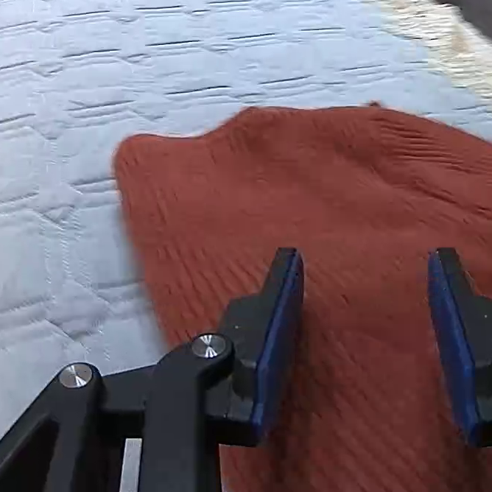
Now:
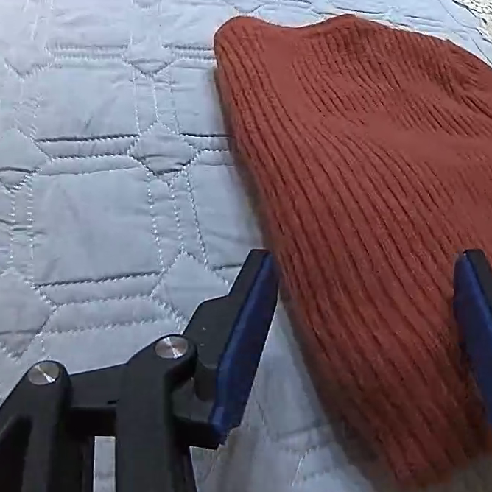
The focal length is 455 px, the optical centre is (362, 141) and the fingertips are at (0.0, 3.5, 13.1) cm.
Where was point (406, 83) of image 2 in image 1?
[323, 177]
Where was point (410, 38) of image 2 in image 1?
[326, 117]
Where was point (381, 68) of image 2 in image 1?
[292, 166]
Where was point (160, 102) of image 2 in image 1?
[69, 253]
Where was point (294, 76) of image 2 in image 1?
[196, 198]
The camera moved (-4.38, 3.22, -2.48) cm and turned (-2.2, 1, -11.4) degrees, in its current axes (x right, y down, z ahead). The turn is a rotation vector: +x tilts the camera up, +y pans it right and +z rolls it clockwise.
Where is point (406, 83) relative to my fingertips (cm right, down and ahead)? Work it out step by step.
In image 1: (323, 177)
Lens distortion: small
Without the rotation = (323, 177) rotated by (2.2, -1, 11.4) degrees = (311, 150)
Disparity in x = 311 - 406 = -95 px
Pixels from centre = 311 - 362 = -51 px
Depth = (focal length * move right - pixels from centre * move ahead) / disparity = (455 * (-4.38) - (-51) * (-2.48)) / (-95) = (-1992.9 - 126.48) / (-95) = -2119.38 / (-95) = 22.3 cm
Right of the camera = (x - centre x) * depth / focal length = (406 - 362) * 22.3 / 455 = 2.2 cm
Down from the camera = (y - centre y) * depth / focal length = (83 - 141) * 22.3 / 455 = -2.8 cm
Offset = (right, down, depth) - fingertips = (2.2, -2.8, 22.3) - (0.0, 3.5, 13.1) = (2.2, -6.3, 9.2) cm
Between the fingers? no
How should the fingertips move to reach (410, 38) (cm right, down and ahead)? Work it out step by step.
In image 1: (326, 117)
Lens distortion: small
Without the rotation = (326, 117) rotated by (2.2, -1, 11.4) degrees = (325, 92)
Disparity in x = 325 - 410 = -85 px
Pixels from centre = 325 - 362 = -37 px
Depth = (focal length * move right - pixels from centre * move ahead) / disparity = (455 * (-4.38) - (-37) * (-2.48)) / (-85) = (-1992.9 - 91.76) / (-85) = -2084.66 / (-85) = 24.5 cm
Right of the camera ~ 2.6 cm
Down from the camera ~ -5.7 cm
Offset = (right, down, depth) - fingertips = (2.6, -5.7, 24.5) - (0.0, 3.5, 13.1) = (2.6, -9.2, 11.4) cm
Between the fingers? no
